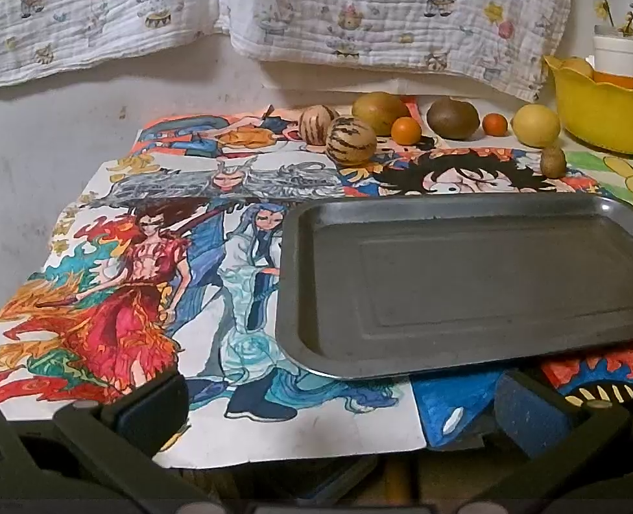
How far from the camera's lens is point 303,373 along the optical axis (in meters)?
0.24

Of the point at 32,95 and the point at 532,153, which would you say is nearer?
the point at 532,153

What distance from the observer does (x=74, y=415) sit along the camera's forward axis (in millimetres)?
87

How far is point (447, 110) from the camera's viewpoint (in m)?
0.55

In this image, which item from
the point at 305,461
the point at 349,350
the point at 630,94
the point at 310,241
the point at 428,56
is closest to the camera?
the point at 305,461

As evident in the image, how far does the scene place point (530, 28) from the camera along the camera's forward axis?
561mm

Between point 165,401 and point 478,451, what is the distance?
0.15 metres

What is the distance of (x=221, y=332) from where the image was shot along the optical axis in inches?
10.90

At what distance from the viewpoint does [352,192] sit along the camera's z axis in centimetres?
43.5

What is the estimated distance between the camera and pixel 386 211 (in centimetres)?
38.7

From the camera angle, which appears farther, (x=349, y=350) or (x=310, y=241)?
(x=310, y=241)

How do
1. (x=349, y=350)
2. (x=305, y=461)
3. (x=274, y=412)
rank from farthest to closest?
(x=349, y=350) → (x=274, y=412) → (x=305, y=461)

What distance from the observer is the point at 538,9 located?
54.3 centimetres

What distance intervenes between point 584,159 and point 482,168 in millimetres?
161

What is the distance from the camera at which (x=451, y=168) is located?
0.47 m

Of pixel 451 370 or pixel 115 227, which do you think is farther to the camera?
pixel 115 227

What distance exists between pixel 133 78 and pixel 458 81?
1.487 feet

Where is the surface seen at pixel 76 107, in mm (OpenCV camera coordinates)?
(-351, -215, 610)

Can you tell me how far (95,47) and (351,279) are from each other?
0.50 metres

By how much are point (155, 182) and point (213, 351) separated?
242mm

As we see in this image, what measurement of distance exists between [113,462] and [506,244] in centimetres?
33.2

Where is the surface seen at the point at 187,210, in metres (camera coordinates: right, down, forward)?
(-0.107, -0.039, 0.387)

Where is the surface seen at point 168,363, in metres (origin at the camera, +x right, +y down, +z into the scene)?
(-0.083, 0.059, 0.255)
